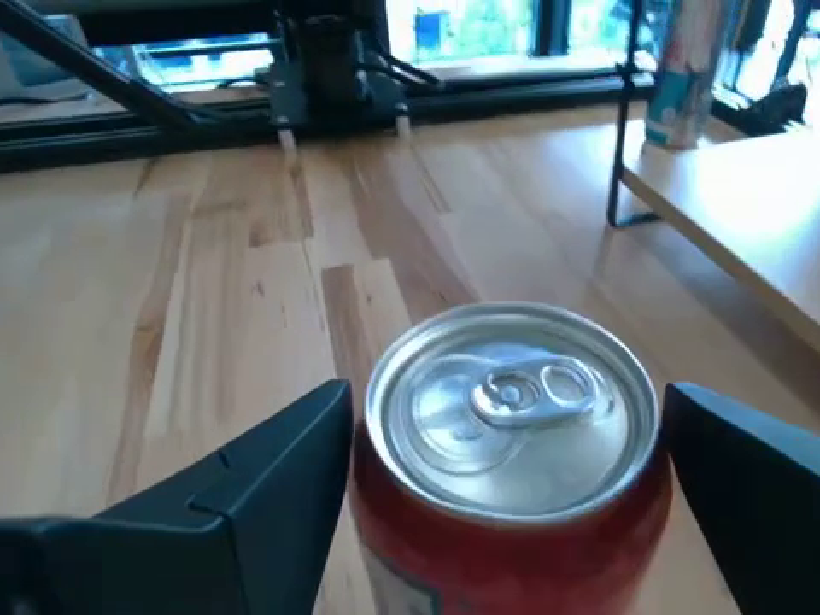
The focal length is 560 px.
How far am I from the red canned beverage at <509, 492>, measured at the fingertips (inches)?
0.9
